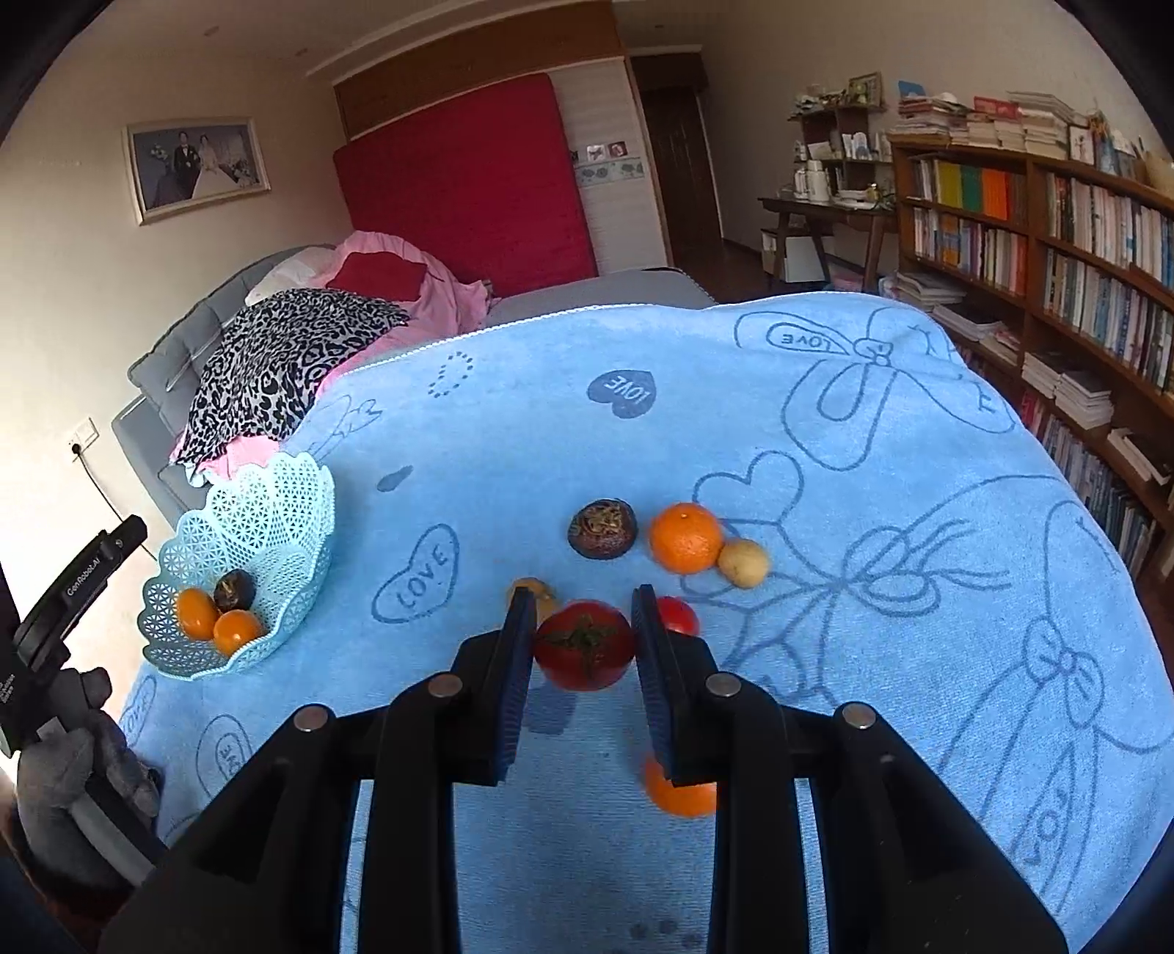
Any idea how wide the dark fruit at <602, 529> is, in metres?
I'd say 0.041 m.
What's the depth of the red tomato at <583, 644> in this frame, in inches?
4.2 in.
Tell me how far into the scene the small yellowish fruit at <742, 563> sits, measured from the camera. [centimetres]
That's 21.6 cm.
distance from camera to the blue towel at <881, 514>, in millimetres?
Around 232 mm.
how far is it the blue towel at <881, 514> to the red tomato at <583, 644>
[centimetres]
Somewhere around 22.3 cm.
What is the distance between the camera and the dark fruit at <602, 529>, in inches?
It's roughly 10.0 in from the lens.
